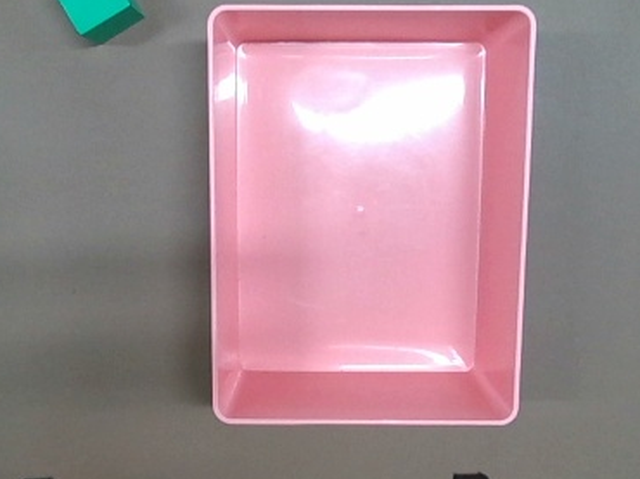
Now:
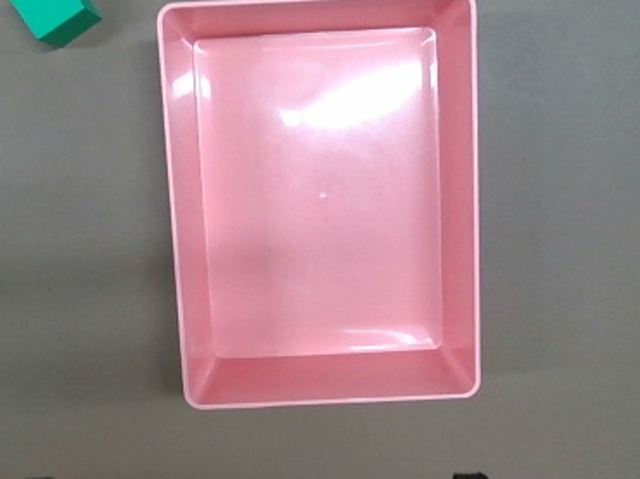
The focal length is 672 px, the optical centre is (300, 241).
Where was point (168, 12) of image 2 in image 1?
[220, 14]
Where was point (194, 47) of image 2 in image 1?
[238, 51]
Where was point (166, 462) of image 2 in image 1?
[184, 474]
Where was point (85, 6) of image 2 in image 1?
[130, 3]
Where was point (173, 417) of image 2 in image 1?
[196, 429]
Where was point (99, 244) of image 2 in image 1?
[128, 247]
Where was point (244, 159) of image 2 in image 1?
[282, 168]
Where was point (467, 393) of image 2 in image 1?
[504, 420]
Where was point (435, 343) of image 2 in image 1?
[466, 365]
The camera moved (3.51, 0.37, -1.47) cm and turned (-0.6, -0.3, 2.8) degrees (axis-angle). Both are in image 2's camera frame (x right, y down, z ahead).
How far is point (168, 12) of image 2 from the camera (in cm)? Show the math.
Match in image 1: (220, 14)
Lens distortion: small
Corrected for the turn = (220, 14) rotated by (0.6, 0.3, -2.8) degrees = (212, 10)
Shift in x = 212 - 168 = 44 px
Pixels from centre = 212 - 300 = -88 px
Depth = (focal length * move right - pixels from centre * move ahead) / shift = (672 * 3.51 - (-88) * (-1.47)) / 44 = (2358.72 - 129.36) / 44 = 2229.36 / 44 = 50.7 cm
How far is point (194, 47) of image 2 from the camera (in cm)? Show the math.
Match in image 1: (238, 51)
Lens distortion: small
Corrected for the turn = (238, 51) rotated by (0.6, 0.3, -2.8) degrees = (232, 47)
Shift in x = 232 - 194 = 38 px
Pixels from centre = 232 - 300 = -68 px
Depth = (focal length * move right - pixels from centre * move ahead) / shift = (672 * 3.51 - (-68) * (-1.47)) / 38 = (2358.72 - 99.96) / 38 = 2258.76 / 38 = 59.4 cm
